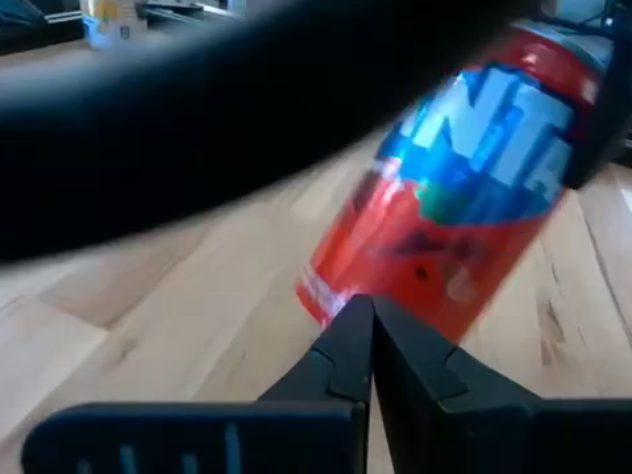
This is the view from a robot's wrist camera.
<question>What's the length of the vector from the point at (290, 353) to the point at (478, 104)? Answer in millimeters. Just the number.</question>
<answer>118</answer>
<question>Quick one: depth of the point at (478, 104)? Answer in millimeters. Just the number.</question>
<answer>125</answer>
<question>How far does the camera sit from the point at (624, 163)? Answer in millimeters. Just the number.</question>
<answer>413</answer>
